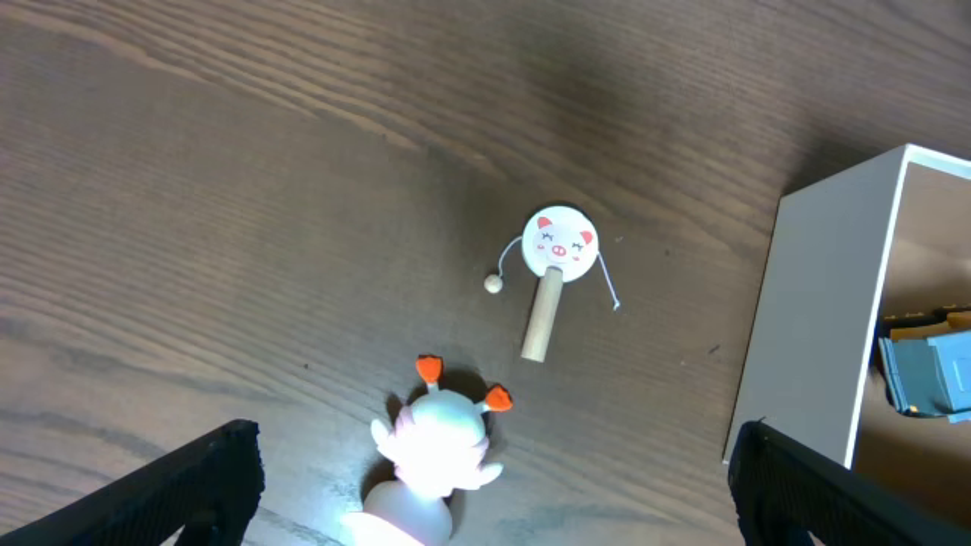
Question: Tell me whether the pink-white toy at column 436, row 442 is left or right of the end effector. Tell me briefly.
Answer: To center on the pink-white toy at column 436, row 442, the arm must translate left.

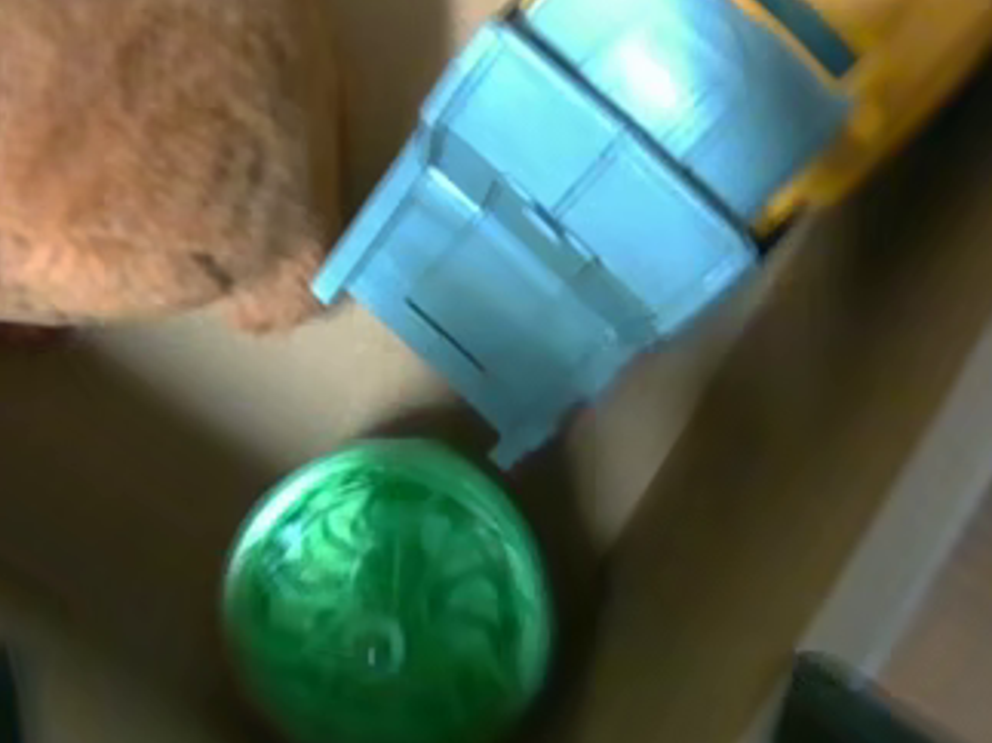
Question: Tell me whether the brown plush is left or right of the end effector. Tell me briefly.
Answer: To center on the brown plush, the arm must translate left.

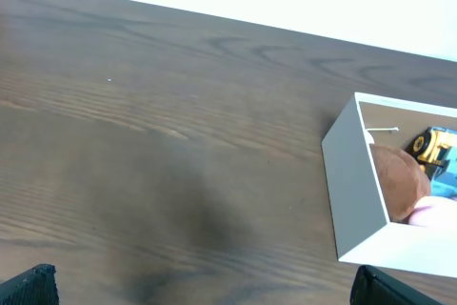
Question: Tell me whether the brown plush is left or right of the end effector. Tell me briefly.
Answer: To center on the brown plush, the arm must translate right.

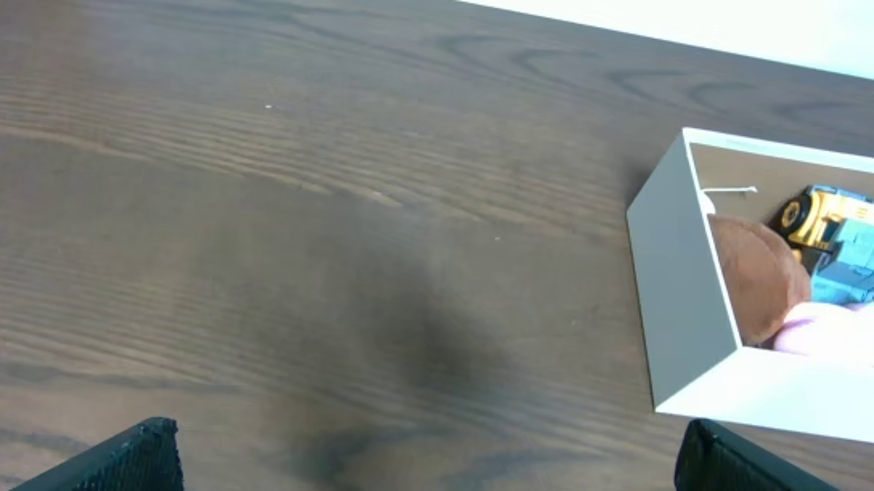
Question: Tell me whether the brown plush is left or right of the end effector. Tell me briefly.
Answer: To center on the brown plush, the arm must translate right.

